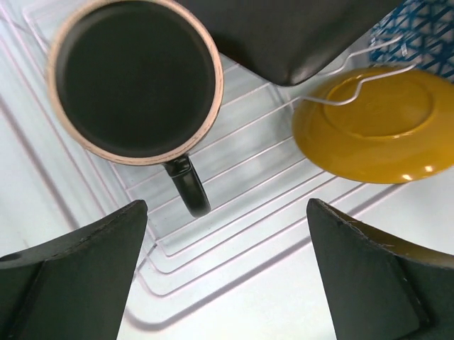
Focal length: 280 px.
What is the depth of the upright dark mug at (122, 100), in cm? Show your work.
Actual size ≈ 10.2 cm
Edge pixels: (48, 92), (217, 112)
Size in pixels = √((217 - 48)² + (112 - 92)²) = 170 px
Distance = focal length × actual size / size in pixels = 280 × 10.2 / 170 = 16.8 cm
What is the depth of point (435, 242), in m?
0.344
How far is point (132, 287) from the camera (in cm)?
29.6
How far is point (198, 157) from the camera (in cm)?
29.9
